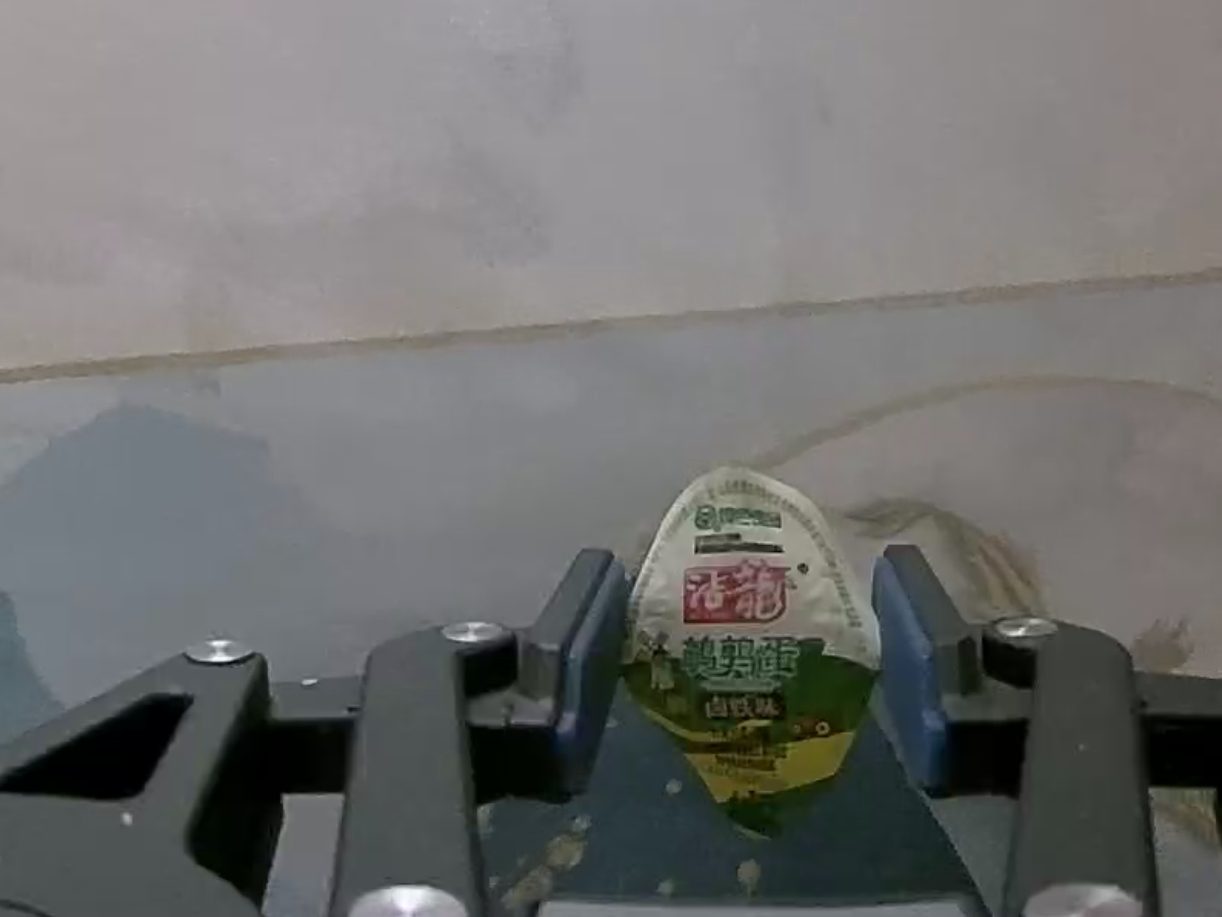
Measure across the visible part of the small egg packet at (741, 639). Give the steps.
Real span ≈ 3.1 cm
Edge pixels: (631, 696), (855, 581)
Span in pixels = √((855 - 631)² + (696 - 581)²) = 252 px
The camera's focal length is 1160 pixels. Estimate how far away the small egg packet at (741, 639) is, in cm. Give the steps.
Depth = focal length × real span / span in pixels = 1160 × 3.1 / 252 = 14.3 cm
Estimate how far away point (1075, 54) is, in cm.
30.5
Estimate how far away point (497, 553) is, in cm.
23.1
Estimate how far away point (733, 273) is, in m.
0.266
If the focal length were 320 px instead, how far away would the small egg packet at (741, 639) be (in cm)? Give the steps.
Depth = focal length × real span / span in pixels = 320 × 3.1 / 252 = 3.9 cm
